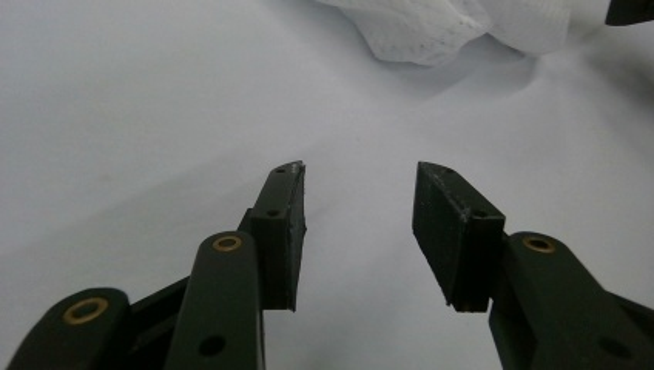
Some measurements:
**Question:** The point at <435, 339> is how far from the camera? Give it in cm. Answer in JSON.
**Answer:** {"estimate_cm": 14.5}

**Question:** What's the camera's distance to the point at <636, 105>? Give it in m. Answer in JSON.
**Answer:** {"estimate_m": 0.286}

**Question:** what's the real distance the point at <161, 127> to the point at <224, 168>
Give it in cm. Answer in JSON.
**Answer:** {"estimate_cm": 3.2}

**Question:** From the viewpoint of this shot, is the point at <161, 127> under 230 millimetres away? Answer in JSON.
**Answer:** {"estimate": true}

